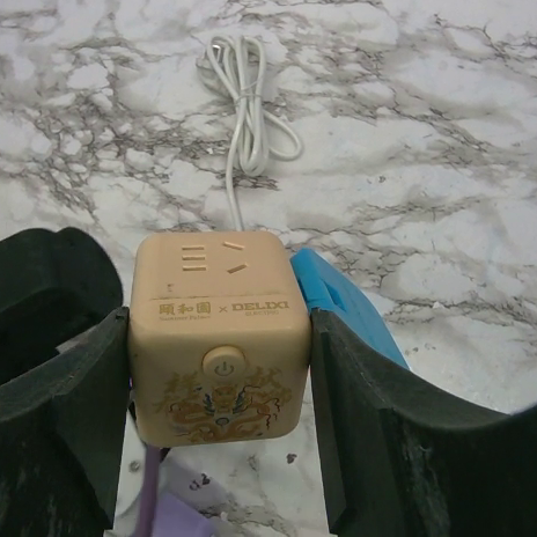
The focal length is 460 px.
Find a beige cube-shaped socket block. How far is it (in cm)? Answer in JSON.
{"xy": [219, 329], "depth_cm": 13.0}
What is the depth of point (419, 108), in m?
0.465
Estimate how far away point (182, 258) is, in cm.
15.4
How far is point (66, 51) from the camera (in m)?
0.584
